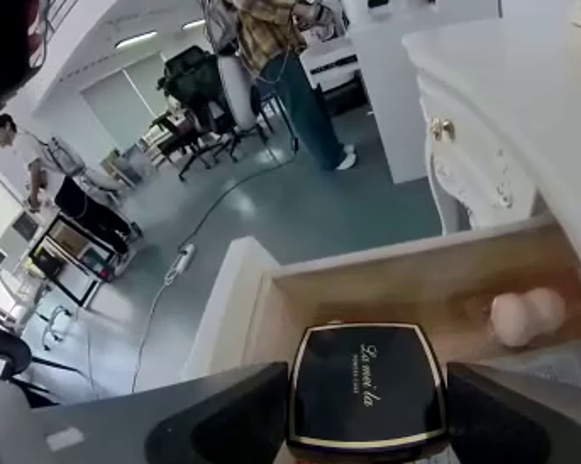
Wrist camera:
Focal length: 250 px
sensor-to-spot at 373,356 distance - 88 mm
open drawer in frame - Yes
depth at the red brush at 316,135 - Red brush not visible
